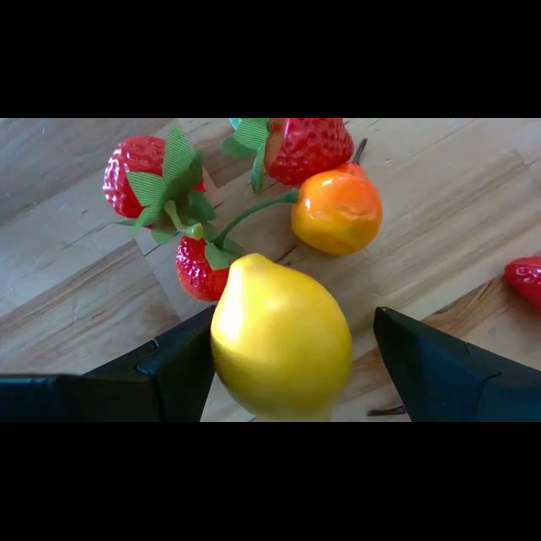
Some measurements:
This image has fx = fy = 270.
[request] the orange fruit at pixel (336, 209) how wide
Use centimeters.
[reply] 2.9 cm
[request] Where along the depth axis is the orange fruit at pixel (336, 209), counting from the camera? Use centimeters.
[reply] 8.3 cm
